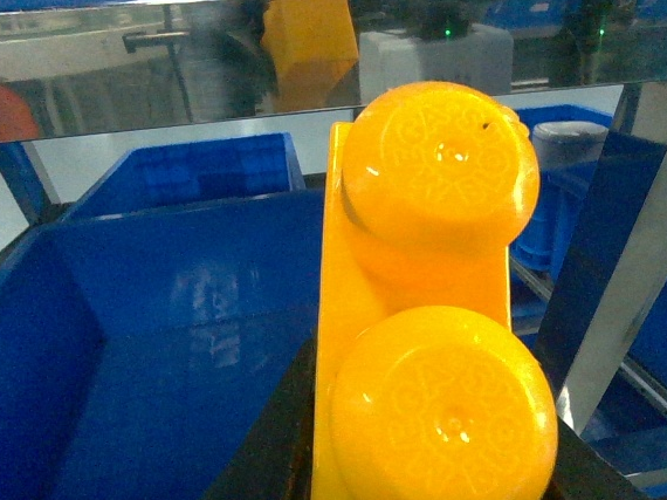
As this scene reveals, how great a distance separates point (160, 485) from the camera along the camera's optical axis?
0.440 m

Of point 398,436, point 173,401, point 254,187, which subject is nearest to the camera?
point 398,436

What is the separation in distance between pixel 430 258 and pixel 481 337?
1.3 centimetres

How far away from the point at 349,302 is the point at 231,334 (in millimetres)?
565

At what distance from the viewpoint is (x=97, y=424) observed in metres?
0.505

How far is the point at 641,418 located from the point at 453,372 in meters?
0.603

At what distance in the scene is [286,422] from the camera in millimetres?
70

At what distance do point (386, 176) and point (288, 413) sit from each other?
3.8cm

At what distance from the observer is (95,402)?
1.744 feet

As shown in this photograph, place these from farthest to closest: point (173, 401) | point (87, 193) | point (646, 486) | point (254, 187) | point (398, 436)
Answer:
point (254, 187) > point (87, 193) > point (173, 401) > point (646, 486) > point (398, 436)

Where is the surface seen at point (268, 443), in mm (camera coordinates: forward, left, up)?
(67, 9, -28)

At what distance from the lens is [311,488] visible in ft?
0.231

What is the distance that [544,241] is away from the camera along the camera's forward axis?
70.1 cm

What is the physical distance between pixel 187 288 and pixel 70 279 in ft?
0.443

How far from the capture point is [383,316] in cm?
7.3

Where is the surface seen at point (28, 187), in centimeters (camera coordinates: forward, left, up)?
(91.7, 58.9, 12.0)

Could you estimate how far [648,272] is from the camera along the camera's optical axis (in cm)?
23.0

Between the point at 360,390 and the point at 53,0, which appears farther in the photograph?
the point at 53,0

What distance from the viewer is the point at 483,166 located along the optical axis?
61 mm

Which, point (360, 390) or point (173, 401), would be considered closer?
point (360, 390)

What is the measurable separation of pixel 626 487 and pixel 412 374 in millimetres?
34

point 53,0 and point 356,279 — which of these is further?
point 53,0

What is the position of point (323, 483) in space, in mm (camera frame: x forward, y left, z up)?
(68, 2, -34)
